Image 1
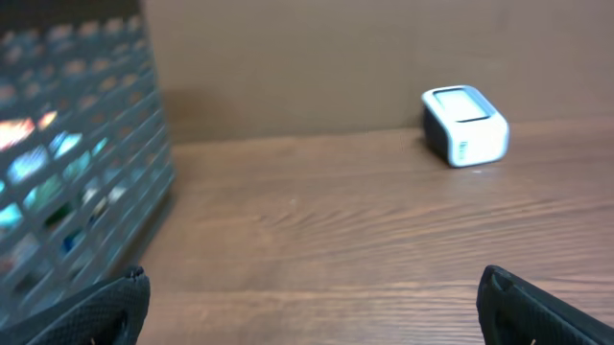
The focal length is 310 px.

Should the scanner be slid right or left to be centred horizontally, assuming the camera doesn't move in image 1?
left
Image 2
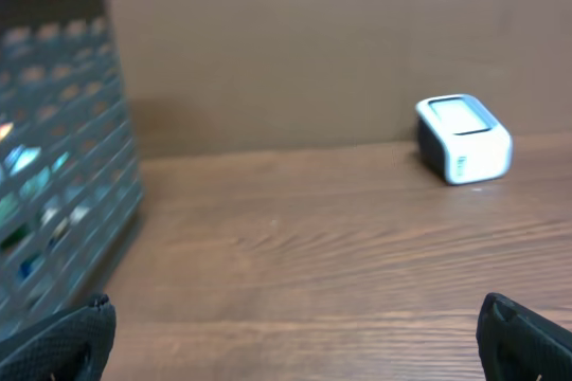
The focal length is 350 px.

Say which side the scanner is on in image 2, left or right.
right
